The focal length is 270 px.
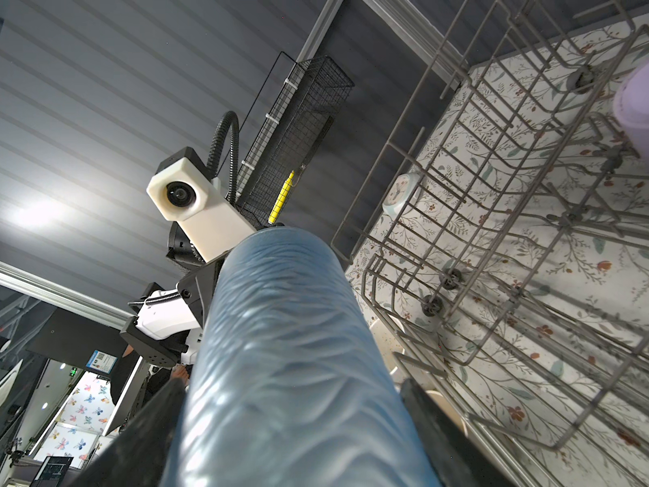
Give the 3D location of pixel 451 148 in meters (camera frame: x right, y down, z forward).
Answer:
(0.284, -0.204, 0.655)

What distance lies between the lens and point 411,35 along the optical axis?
71.7 centimetres

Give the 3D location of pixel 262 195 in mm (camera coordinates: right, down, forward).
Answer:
(-171, -120, 717)

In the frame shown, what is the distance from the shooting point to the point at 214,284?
0.605 ft

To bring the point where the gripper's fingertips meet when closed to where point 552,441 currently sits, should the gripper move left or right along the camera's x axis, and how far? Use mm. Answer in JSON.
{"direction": "right", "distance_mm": 246}

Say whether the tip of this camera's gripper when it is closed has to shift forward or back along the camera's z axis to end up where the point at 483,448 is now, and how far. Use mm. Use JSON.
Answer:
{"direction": "forward", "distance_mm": 142}

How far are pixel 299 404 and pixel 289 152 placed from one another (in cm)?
69.4

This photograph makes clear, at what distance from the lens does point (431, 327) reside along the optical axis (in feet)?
1.61

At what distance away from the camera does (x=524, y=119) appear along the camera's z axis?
0.53m

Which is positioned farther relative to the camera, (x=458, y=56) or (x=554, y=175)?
(x=458, y=56)

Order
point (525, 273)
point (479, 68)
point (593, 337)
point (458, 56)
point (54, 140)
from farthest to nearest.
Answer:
point (458, 56) → point (479, 68) → point (54, 140) → point (525, 273) → point (593, 337)

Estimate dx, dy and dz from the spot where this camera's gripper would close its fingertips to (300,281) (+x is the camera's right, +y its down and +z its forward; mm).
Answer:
(2, -35, 8)

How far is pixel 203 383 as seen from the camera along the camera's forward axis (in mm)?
74

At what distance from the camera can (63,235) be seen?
2.033 feet

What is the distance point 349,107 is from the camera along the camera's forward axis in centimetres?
74.0

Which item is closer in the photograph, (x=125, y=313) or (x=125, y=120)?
(x=125, y=120)

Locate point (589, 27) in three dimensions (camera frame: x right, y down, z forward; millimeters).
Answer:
(445, -344, 512)

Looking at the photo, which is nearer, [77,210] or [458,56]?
[77,210]

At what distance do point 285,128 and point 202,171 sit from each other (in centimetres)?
54.7

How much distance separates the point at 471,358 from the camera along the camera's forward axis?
0.38 m

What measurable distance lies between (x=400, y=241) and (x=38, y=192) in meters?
0.87

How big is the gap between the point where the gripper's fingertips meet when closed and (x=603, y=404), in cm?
36.0

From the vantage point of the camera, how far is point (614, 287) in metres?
0.33

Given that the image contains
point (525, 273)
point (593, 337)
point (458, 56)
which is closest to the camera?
point (593, 337)

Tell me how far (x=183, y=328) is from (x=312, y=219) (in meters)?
0.47

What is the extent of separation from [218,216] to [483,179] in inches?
20.13

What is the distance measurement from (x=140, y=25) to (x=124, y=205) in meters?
0.39
